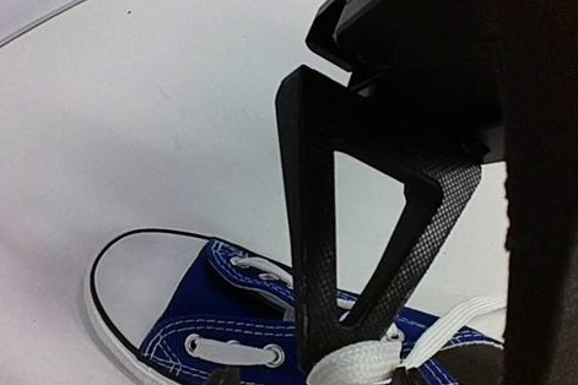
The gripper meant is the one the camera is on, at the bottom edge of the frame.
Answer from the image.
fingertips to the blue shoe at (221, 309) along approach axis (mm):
66
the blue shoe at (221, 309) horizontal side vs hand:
left
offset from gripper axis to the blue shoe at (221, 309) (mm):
43 to the left; 39 down
